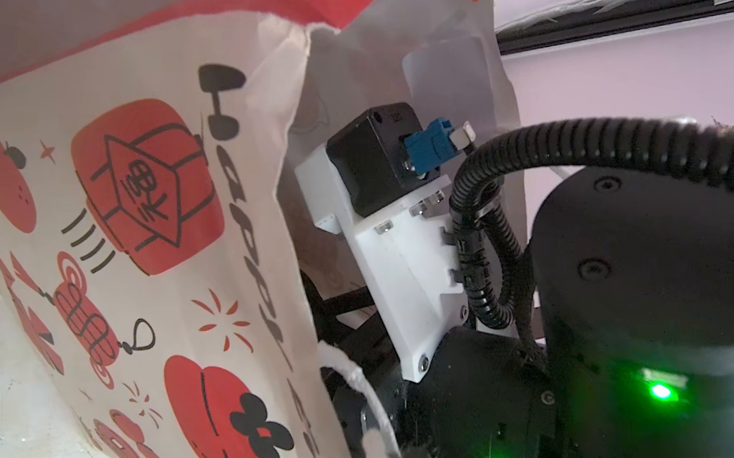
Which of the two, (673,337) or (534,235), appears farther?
(534,235)

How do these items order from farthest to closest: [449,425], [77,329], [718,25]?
1. [718,25]
2. [77,329]
3. [449,425]

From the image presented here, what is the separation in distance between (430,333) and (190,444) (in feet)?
0.324

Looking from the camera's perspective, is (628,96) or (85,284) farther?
(628,96)

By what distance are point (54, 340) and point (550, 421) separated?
0.221 metres

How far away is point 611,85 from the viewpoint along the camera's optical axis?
29.47 inches

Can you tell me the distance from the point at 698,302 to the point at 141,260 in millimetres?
143

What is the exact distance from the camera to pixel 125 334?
0.160m

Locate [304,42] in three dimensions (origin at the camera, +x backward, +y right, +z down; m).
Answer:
(-0.085, -0.012, -0.034)

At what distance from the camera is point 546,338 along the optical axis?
10.0cm

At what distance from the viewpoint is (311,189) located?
0.562 ft

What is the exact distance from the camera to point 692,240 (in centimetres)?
8.2

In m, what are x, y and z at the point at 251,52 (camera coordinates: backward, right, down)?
(-0.083, -0.021, -0.031)

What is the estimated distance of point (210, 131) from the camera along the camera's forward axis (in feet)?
0.320

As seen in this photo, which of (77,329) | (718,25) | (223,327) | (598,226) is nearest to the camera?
(598,226)

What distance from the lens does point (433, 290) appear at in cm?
17.1

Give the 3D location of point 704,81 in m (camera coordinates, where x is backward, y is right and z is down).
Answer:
(-0.666, 0.549, -0.223)

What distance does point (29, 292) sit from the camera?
20.8 centimetres

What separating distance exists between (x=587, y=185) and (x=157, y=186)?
4.38 inches

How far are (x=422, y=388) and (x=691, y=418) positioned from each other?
9.7 centimetres

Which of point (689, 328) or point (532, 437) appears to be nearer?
point (689, 328)

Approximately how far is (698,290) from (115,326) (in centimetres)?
17.5

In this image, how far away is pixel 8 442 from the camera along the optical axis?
0.871 feet
